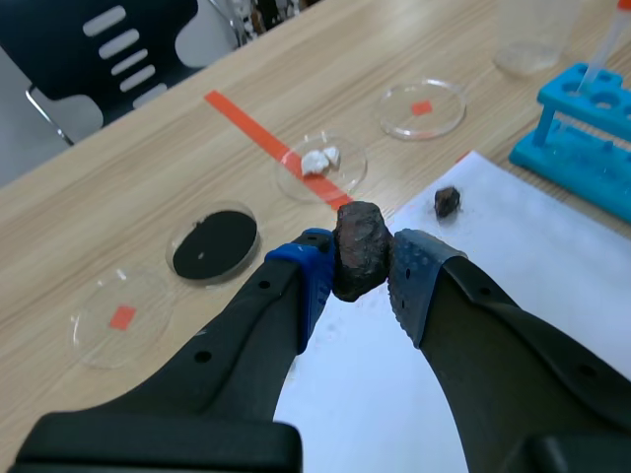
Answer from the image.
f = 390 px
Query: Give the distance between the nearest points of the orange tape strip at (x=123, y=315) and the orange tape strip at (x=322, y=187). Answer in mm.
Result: approx. 189 mm
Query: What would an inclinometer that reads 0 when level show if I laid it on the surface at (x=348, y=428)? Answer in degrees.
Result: approx. 0°
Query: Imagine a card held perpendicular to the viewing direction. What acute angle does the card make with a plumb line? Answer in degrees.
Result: approx. 53°
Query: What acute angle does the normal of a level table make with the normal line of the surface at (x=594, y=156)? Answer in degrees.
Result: approx. 1°
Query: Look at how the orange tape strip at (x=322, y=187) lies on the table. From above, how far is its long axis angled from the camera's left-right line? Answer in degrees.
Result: approx. 53°
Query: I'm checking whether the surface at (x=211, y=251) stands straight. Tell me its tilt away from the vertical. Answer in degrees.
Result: approx. 87°
